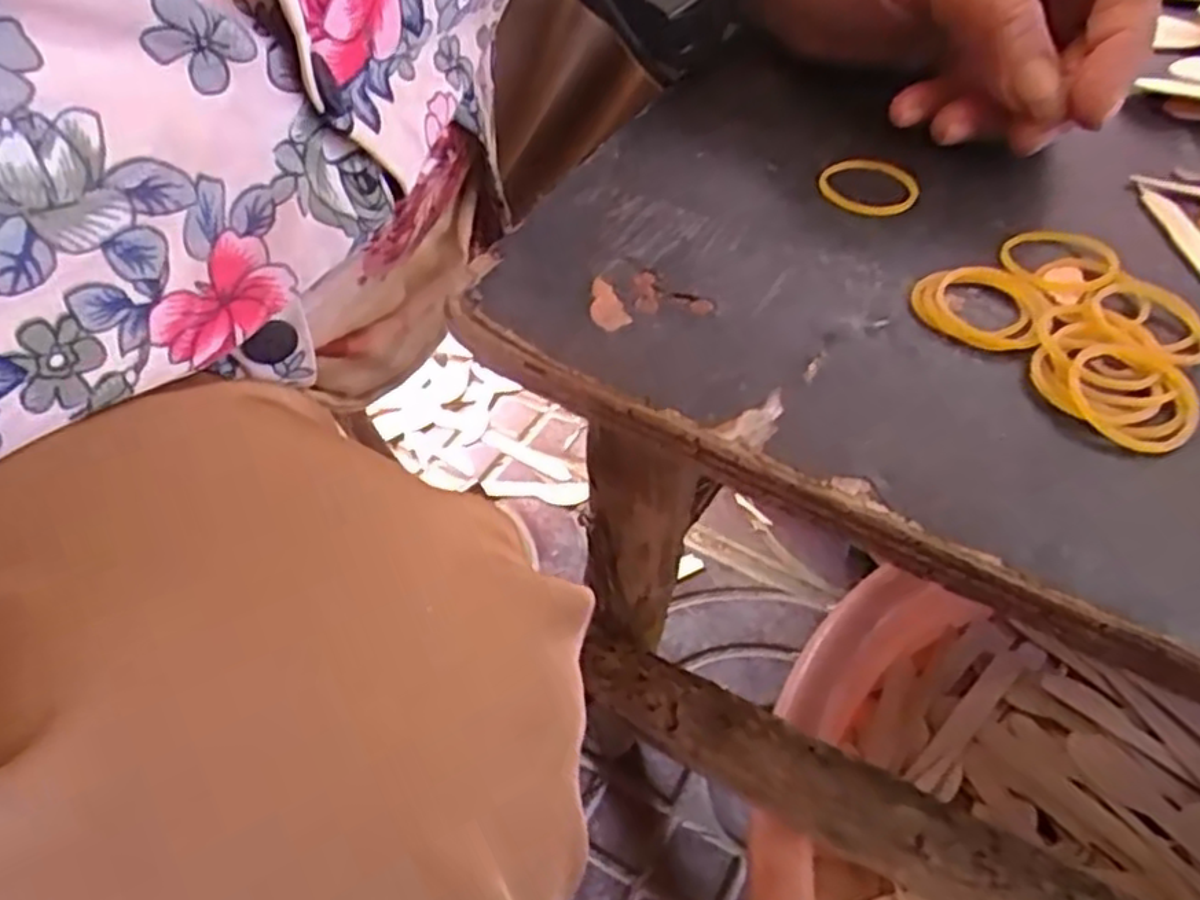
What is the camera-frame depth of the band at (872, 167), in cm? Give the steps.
Edge pixels: (816, 182), (920, 194)
Real size across the line of sight ~ 3.3 cm
Size in pixels = sqrt((920 - 816)**2 + (194 - 182)**2) = 105 px
Focal length ~ 840 px
Depth = focal length * real size / size in pixels = 840 * 3.3 / 105 = 26.4 cm
